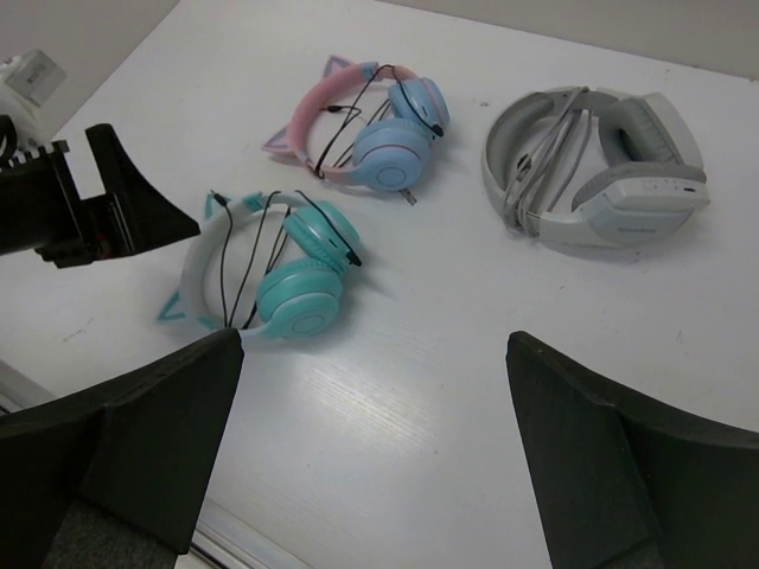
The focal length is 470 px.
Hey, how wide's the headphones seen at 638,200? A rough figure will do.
208 mm.
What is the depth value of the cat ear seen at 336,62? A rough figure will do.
628 mm.
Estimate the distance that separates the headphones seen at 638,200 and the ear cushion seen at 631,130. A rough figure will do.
91 mm.
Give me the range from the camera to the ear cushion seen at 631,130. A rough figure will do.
458 mm.
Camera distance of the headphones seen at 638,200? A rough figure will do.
414 mm.
